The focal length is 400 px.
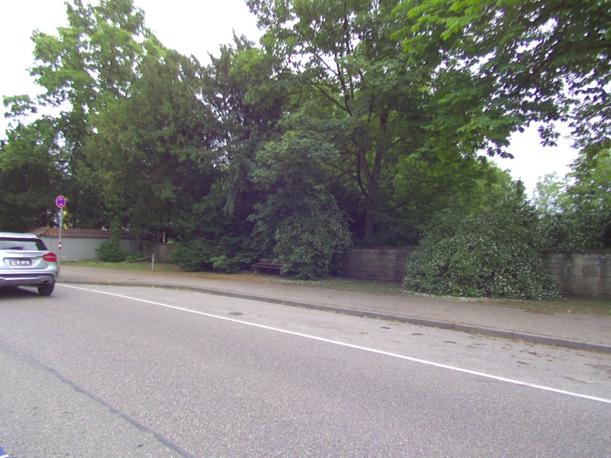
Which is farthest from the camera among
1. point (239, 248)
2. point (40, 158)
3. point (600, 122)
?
point (40, 158)

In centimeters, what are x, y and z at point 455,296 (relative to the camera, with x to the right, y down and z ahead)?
(407, 179, 1115)

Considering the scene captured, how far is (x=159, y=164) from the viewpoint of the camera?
19785mm

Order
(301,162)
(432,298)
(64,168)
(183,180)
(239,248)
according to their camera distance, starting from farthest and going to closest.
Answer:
1. (64,168)
2. (239,248)
3. (183,180)
4. (301,162)
5. (432,298)

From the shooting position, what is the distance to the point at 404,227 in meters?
15.9

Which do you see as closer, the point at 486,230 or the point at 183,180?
the point at 486,230

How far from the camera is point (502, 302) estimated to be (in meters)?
10.1

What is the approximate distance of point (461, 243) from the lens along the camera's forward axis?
37.3 ft

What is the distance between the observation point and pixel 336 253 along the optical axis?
48.9 feet

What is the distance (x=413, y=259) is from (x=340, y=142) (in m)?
4.35

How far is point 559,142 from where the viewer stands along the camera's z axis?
11860mm

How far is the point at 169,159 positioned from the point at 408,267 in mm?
12351

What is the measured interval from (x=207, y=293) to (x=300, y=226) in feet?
14.9

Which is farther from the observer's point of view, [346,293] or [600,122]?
[600,122]

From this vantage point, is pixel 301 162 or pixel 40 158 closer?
pixel 301 162

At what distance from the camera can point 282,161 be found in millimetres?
11142

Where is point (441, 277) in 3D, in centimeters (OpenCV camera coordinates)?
(385, 133, 1156)

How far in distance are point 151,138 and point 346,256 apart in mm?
9154

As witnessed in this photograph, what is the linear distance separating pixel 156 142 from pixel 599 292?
15.3 meters

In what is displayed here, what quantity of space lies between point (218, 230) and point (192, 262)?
1.84m

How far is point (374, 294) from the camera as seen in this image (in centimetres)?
1168

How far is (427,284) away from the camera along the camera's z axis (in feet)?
38.3

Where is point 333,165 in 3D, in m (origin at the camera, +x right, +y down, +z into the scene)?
(1.13, -2.53, 16.43)
